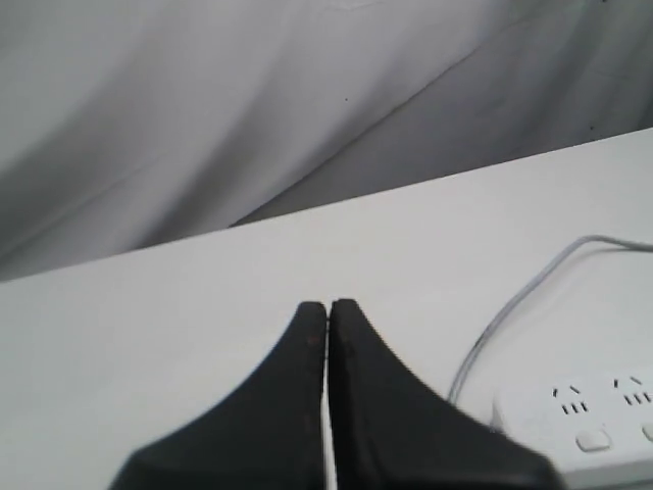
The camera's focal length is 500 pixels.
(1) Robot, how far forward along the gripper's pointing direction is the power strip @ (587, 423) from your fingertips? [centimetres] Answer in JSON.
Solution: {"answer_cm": 16.0}
